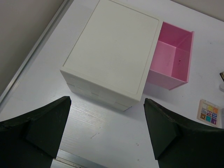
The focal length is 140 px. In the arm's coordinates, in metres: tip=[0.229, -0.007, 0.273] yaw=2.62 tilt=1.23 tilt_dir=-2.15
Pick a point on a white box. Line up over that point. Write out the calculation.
White box: at (112, 52)
Where the gripper would land: (96, 121)
Offset right in the image ≈ 0.021 m
Offset up in the image ≈ 0.128 m
Image right, in the arm's axes = (cos(yaw), sin(yaw)) = (cos(2.62), sin(2.62)) = (-0.867, 0.498)
Image up, in the arm's axes = (-sin(yaw), cos(yaw)) = (-0.498, -0.867)
Move = offset right × image right + offset up × image up = 0.021 × (-0.867, 0.498) + 0.128 × (-0.498, -0.867) = (-0.082, -0.101) m
New position = tip + move = (0.229, -0.007) + (-0.082, -0.101) = (0.147, -0.108) m
Length of the move = √((-0.082)² + (-0.101)²) = 0.130 m
Lined up already (within 0.02 m)? 0.130 ≥ 0.02, so no
